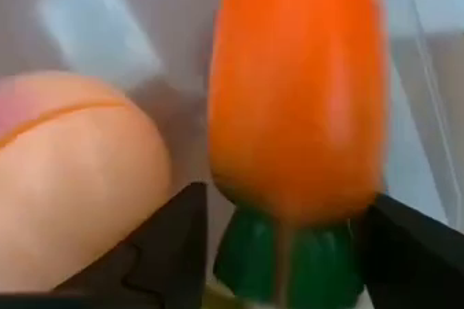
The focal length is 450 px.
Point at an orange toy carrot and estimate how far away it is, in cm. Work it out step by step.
Position in the image: (297, 113)
Opposite edges: (210, 97), (387, 97)
Size in pixels = 387 - 210 = 177 px
Physical size ≈ 3.4 cm
Distance = focal length · physical size / size in pixels = 450 · 3.4 / 177 = 8.6 cm
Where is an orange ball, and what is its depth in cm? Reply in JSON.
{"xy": [47, 165], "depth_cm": 8.8}
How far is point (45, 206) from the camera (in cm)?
8.7
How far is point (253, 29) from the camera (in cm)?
8.2
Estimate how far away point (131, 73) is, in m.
0.141
